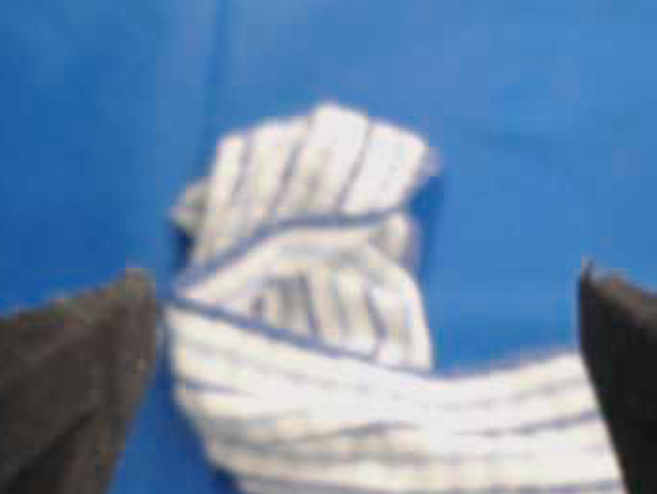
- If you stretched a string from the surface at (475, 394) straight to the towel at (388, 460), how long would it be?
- 5.7 cm
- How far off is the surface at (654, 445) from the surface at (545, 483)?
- 30.6 cm
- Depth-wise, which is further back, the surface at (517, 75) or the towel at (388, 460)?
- the surface at (517, 75)
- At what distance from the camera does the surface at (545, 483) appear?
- 43.6 cm
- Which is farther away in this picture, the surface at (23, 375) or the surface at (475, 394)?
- the surface at (475, 394)
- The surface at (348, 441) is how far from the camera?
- 45.0 cm
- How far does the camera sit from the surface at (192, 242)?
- 53.5 cm
